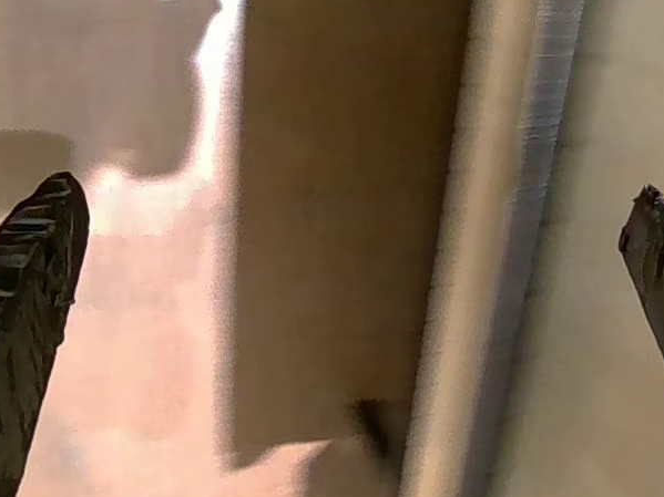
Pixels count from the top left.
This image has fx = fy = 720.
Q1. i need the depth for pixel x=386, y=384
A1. 543 mm

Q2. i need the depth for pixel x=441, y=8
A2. 435 mm

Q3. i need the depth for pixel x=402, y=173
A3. 474 mm

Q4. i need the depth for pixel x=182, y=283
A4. 464 mm

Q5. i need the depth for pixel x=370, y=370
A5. 534 mm

